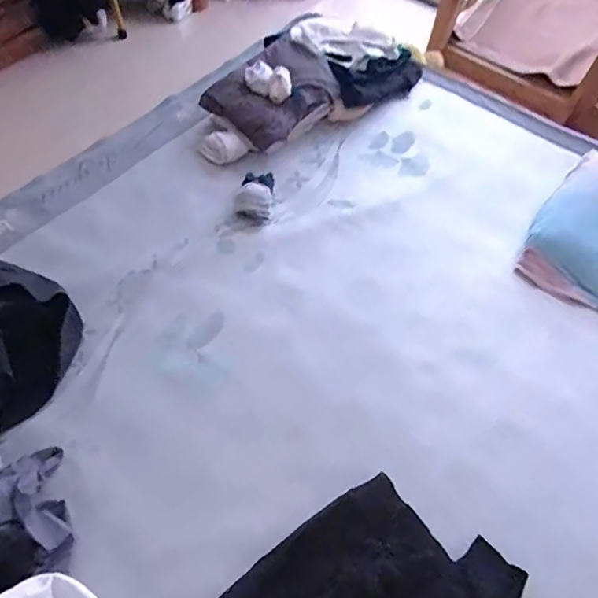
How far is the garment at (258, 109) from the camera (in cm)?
119.0
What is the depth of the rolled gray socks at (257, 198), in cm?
105.7
